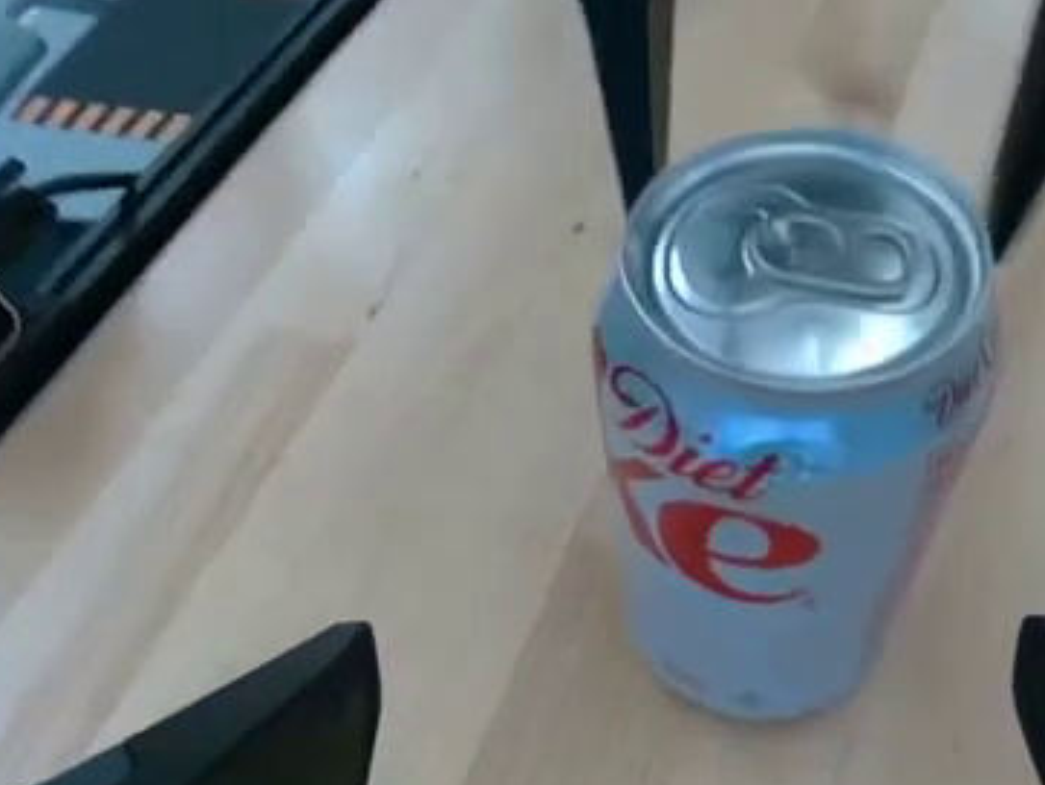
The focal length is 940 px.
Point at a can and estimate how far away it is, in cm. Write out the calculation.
Pixel: (795, 425)
Opposite edges: (601, 425), (974, 425)
Span in pixels = 974 - 601 = 373 px
True span ≈ 5.6 cm
Distance = focal length · true span / span in pixels = 940 · 5.6 / 373 = 14.1 cm
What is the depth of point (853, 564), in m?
0.155
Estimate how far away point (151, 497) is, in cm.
27.2
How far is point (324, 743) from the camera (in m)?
0.088
